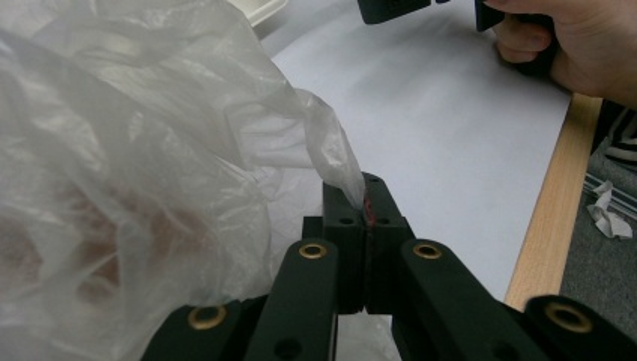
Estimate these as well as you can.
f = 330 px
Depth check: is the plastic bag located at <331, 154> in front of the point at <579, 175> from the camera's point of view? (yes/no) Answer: Yes.
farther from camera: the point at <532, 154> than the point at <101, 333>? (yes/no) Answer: Yes.
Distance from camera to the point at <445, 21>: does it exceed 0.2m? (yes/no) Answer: Yes.
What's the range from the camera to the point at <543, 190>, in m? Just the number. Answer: 0.189
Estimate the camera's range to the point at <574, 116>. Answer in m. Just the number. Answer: 0.229
